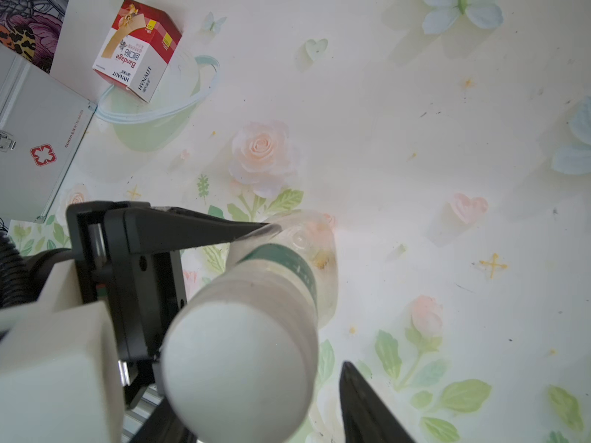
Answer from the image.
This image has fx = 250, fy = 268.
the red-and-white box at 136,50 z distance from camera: 40.4 cm.
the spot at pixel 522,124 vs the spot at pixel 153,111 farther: The spot at pixel 153,111.
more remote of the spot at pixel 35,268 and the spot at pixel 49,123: The spot at pixel 49,123.
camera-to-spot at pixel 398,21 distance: 37.3 cm.
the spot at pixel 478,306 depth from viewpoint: 30.4 cm.
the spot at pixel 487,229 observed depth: 31.5 cm.
